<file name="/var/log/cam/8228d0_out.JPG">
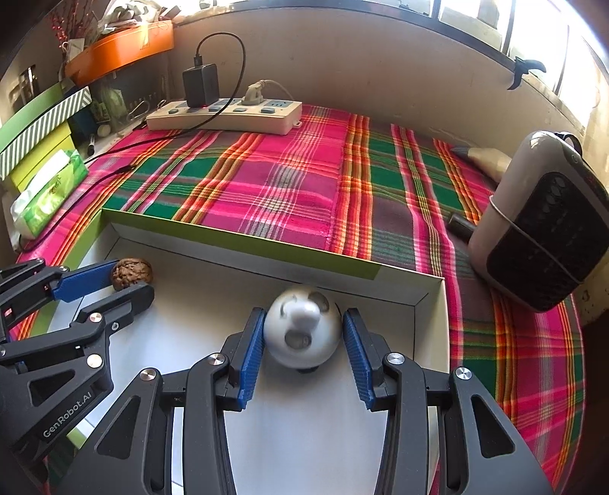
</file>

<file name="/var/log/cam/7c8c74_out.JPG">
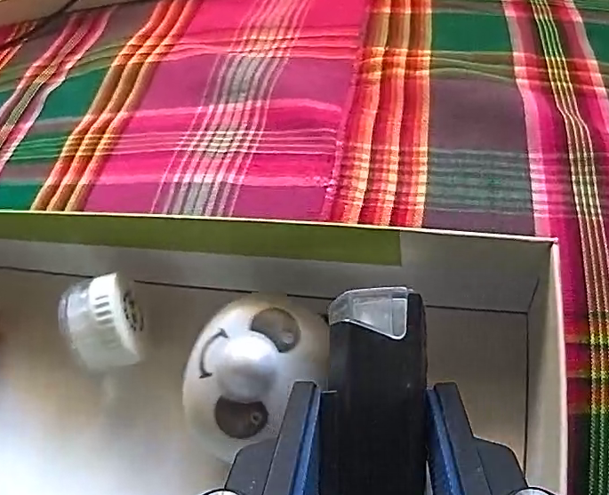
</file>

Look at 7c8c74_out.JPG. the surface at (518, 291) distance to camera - 13.5 cm
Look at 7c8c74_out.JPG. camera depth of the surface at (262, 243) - 14.2 cm
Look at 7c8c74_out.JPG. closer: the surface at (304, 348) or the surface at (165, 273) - The surface at (304, 348)
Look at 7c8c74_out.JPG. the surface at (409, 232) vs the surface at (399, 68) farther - The surface at (399, 68)
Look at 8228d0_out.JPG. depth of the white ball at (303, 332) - 10.4 cm
